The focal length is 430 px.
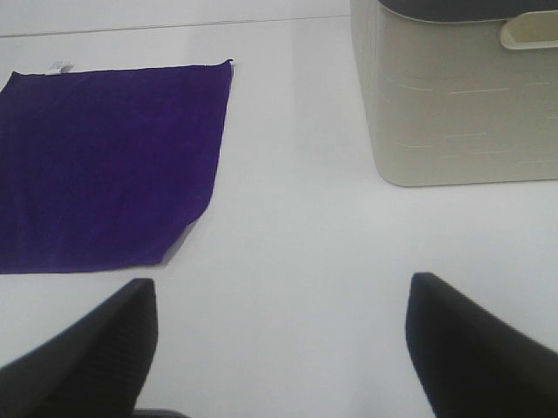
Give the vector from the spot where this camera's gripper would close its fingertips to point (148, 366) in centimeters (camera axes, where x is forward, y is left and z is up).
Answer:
(-0.9, 3.3, -1.2)

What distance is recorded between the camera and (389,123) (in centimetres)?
38.6

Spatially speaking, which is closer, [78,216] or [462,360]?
[462,360]

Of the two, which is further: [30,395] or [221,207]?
[221,207]

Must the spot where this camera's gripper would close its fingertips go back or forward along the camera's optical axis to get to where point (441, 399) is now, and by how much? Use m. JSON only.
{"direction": "back", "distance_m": 0.019}

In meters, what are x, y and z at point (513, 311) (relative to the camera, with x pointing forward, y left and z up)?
(0.356, -0.189, -0.095)

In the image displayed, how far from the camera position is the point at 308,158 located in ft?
1.58

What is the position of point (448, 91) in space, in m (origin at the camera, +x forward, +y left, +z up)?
(0.343, -0.132, 0.080)

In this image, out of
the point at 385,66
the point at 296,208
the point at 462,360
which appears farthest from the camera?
the point at 296,208

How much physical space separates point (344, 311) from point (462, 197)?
17.0 centimetres

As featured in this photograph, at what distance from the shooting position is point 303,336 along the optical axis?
1.164ft

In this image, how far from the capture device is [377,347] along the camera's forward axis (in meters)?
0.35

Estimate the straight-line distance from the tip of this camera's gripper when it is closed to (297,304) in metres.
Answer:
0.26

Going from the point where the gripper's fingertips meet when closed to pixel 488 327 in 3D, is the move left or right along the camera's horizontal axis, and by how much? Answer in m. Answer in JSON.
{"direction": "right", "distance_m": 0.042}

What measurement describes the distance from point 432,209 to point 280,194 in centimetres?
15.1

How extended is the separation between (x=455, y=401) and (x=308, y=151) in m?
0.41

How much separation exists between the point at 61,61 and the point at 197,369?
527 millimetres

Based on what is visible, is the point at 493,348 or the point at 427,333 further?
the point at 427,333

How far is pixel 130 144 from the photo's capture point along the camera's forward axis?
516 mm

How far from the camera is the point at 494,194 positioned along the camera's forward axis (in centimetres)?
43.0

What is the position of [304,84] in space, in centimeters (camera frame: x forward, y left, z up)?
(56.9, -3.3, 14.4)

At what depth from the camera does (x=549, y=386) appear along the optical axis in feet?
0.22

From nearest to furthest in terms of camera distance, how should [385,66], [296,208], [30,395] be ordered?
[30,395] < [385,66] < [296,208]

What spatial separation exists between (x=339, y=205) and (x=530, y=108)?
0.598ft

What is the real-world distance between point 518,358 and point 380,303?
30.1 cm

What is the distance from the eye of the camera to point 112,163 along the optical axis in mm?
501

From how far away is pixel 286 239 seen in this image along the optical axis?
416 mm
